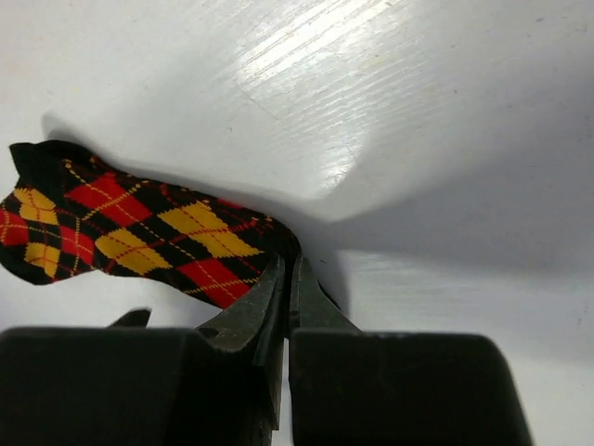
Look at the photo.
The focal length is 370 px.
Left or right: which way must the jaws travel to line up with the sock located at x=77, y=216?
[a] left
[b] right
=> a
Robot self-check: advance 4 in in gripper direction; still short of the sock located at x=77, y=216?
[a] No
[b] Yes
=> a
